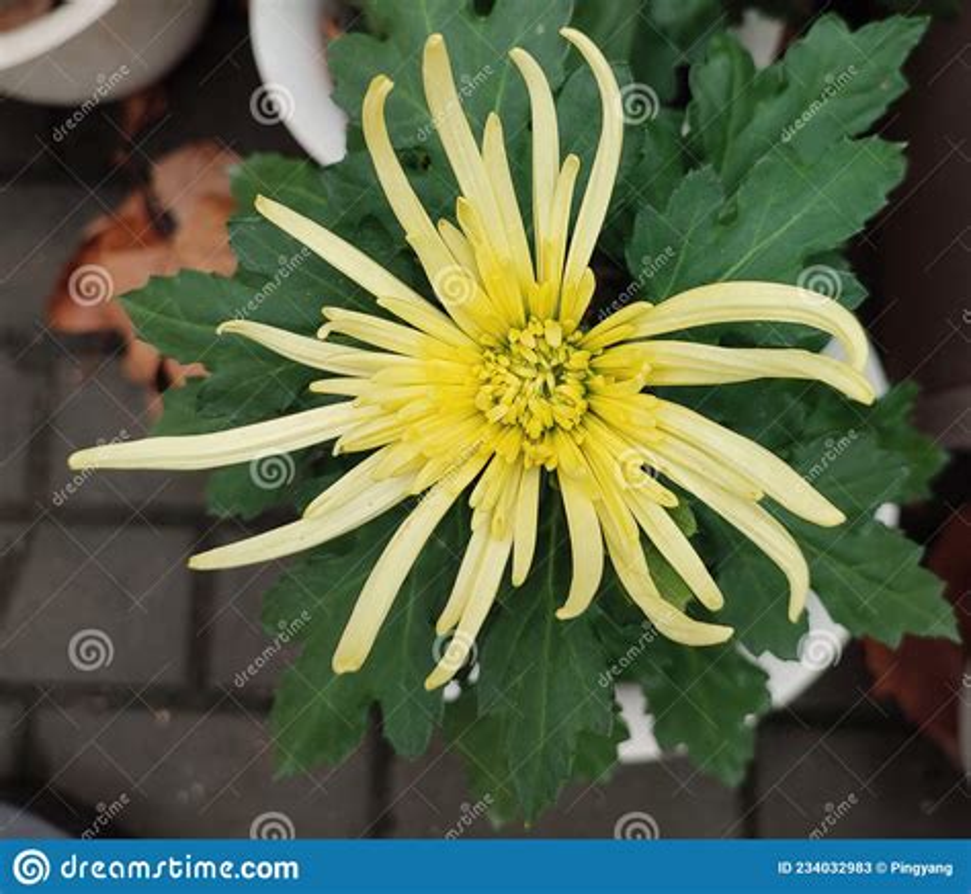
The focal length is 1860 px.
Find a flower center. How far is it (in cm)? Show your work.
Pixel: (535, 382)
Endpoints: (527, 454), (541, 320)
Apparent span = √((541 − 527)² + (454 − 320)²) = 135 px
Real span ≈ 2.5 cm
Distance from the camera = focal length × real span / apparent span = 1860 × 2.5 / 135 = 34.4 cm
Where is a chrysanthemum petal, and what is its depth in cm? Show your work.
Pixel: (597, 173)
Endpoints: (578, 318), (595, 44)
Apparent span = √((595 − 578)² + (318 − 44)²) = 275 px
Real span ≈ 4.9 cm
Distance from the camera = focal length × real span / apparent span = 1860 × 4.9 / 275 = 33.1 cm
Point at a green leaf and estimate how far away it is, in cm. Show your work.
Pixel: (541, 679)
Endpoints: (537, 815), (545, 511)
Apparent span = √((545 − 537)² + (815 − 511)²) = 304 px
Real span ≈ 6.1 cm
Distance from the camera = focal length × real span / apparent span = 1860 × 6.1 / 304 = 37.3 cm
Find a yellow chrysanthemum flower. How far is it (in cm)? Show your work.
Pixel: (521, 386)
Endpoints: (78, 454), (871, 398)
Apparent span = √((871 − 78)² + (454 − 398)²) = 795 px
Real span ≈ 14.5 cm
Distance from the camera = focal length × real span / apparent span = 1860 × 14.5 / 795 = 33.9 cm
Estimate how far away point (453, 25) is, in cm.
37.9
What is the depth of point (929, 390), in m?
0.51
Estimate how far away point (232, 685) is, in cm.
55.2
